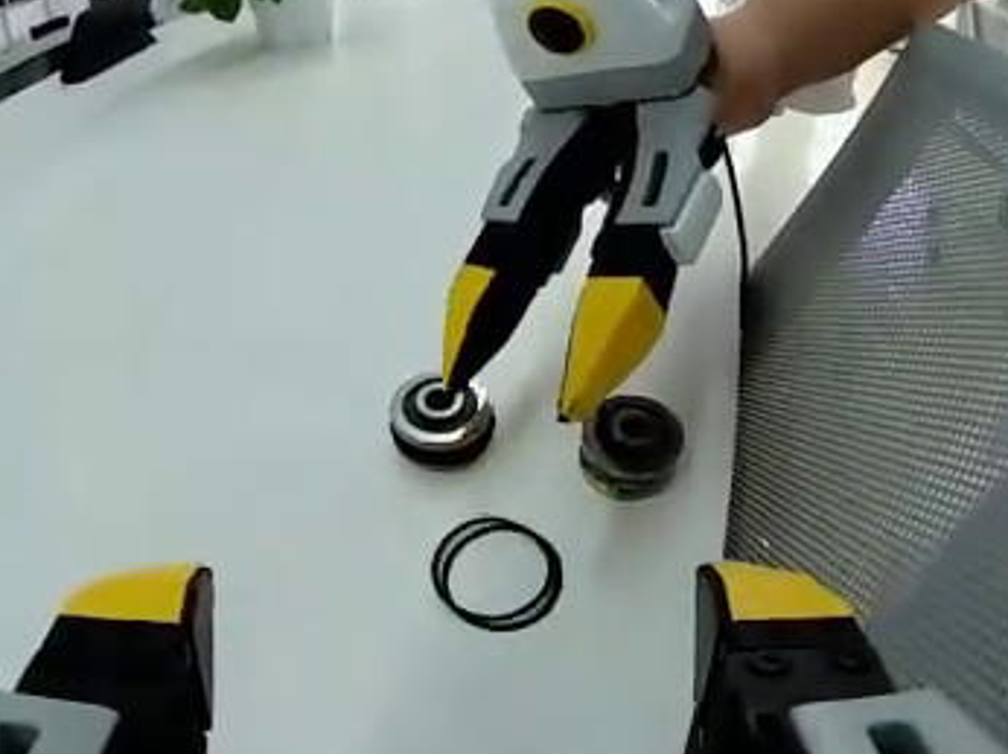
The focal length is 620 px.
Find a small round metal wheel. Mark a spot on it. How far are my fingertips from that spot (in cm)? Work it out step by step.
Where the fingertips would meet: at (497, 581), depth ≈ 11.6 cm
Small round metal wheel: at (441, 426), depth ≈ 24.6 cm
Forward = object depth − fingertip depth = 24.6 − 11.6 = 13.0 cm
Right of the fingertips ≈ -1.9 cm
Down from the fingertips ≈ -0.4 cm
Straight-line distance = √(forward² + right² + down²) = √(13.0² + (-1.9)² + (-0.4)²) = 13.1 cm
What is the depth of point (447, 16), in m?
0.941
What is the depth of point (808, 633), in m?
0.076
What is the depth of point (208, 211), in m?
0.441
